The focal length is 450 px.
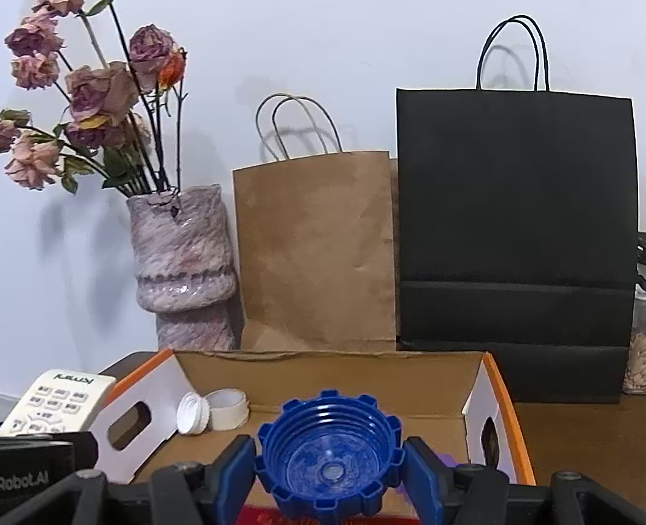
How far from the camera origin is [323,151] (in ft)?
1.874

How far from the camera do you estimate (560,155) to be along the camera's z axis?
39.4 cm

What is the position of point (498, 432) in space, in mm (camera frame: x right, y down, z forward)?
(125, 117, 286)

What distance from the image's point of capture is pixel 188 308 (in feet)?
1.728

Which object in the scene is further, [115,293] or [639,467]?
[115,293]

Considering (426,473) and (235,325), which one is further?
(235,325)

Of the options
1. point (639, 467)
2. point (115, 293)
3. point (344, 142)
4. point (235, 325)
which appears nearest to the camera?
point (639, 467)

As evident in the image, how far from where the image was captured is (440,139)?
16.96 inches

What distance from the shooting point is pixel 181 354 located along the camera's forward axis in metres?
0.459

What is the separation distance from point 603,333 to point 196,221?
472 mm

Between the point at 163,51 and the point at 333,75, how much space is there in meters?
0.227

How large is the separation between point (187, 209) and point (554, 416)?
18.26 inches

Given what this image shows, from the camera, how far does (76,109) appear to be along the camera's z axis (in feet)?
1.356

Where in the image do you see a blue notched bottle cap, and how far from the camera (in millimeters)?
(328,456), 137 millimeters

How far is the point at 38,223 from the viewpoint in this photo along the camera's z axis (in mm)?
733

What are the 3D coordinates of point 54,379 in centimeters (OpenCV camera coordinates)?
(-14.5, 5.7, 20.5)

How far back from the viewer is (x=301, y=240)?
0.532 meters

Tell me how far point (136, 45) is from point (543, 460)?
55.3 cm
